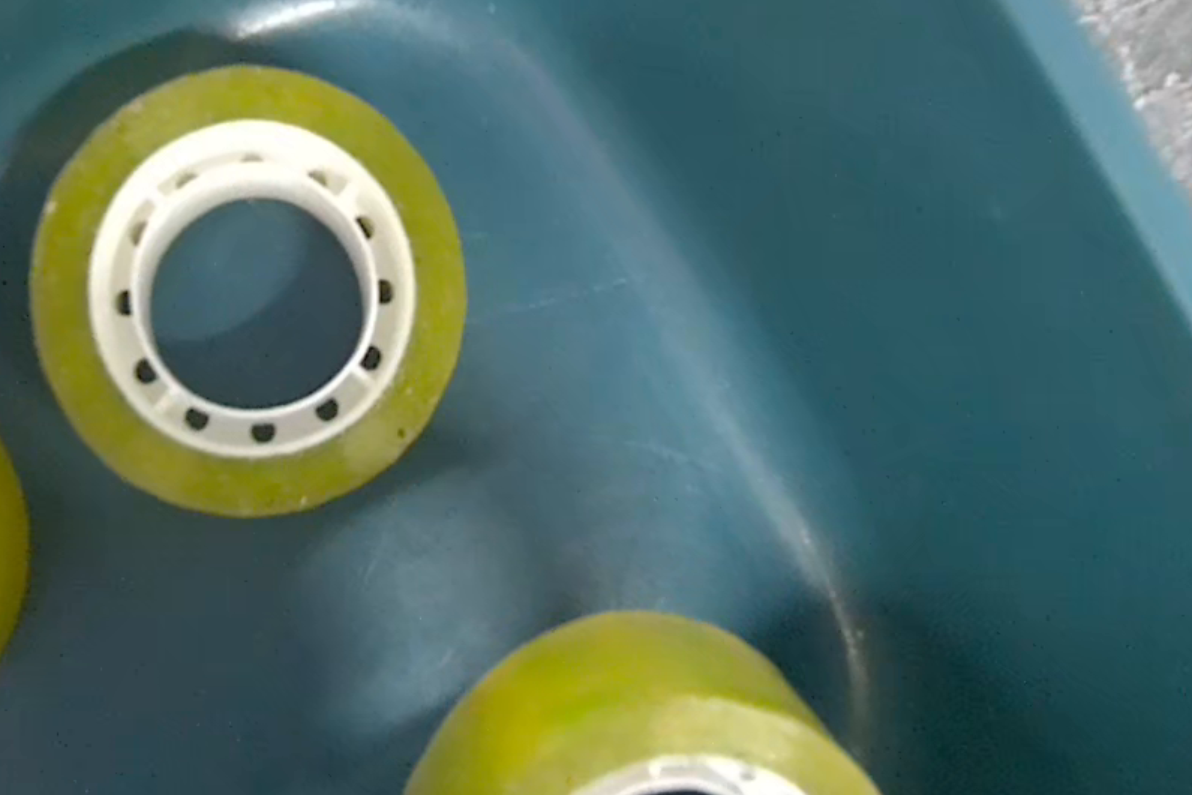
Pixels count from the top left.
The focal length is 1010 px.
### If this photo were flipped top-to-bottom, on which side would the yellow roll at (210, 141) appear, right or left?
left

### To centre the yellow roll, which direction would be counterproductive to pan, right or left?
right

